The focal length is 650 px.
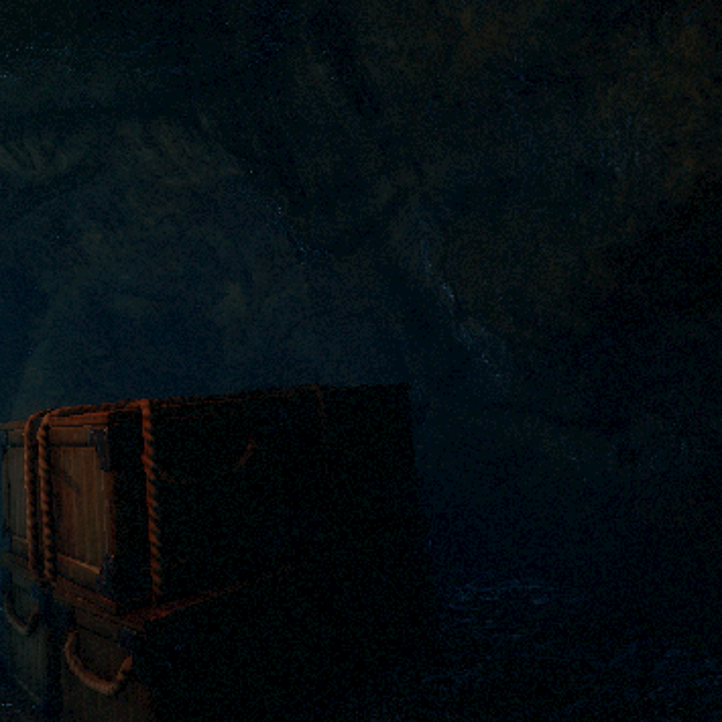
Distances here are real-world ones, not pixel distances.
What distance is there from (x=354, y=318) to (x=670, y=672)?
4.94 metres

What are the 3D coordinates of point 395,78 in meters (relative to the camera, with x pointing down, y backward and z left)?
(-2.61, -5.80, -0.32)

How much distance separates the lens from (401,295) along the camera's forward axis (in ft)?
24.6

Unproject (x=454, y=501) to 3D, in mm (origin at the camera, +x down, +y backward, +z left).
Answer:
(1296, -6310, -880)

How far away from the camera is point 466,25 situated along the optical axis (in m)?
5.08

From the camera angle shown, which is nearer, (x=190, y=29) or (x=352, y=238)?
(x=190, y=29)

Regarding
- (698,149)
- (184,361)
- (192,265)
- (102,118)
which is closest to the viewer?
(698,149)

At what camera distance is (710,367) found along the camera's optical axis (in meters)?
4.38

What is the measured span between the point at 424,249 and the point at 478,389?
64.4 inches

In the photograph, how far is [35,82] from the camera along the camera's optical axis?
635cm

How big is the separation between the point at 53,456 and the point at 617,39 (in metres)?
4.52

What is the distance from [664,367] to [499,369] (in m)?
1.96

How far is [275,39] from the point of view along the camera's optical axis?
603cm

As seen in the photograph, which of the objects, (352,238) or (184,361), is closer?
(352,238)

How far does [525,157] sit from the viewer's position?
5.96 metres

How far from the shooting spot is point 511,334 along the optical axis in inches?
230

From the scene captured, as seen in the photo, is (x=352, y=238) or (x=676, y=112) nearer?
(x=676, y=112)

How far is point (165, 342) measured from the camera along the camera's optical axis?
9.28 m

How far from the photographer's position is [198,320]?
921 cm

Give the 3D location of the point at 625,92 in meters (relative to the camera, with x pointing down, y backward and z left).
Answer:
(-1.90, -4.49, -1.86)

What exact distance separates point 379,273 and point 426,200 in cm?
110

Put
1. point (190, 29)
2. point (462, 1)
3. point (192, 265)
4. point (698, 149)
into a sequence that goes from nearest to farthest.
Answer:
1. point (698, 149)
2. point (462, 1)
3. point (190, 29)
4. point (192, 265)

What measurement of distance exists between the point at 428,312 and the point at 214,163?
3005mm
